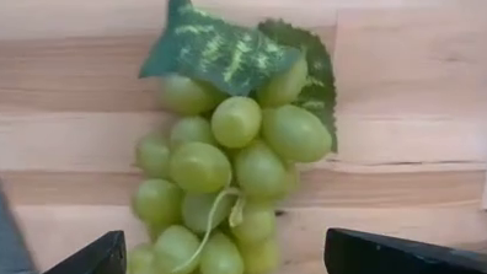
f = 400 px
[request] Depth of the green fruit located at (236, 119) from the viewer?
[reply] 5.2 in
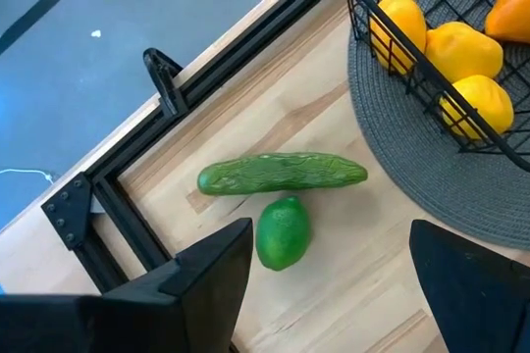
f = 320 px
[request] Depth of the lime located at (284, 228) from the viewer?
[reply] 11.1 in
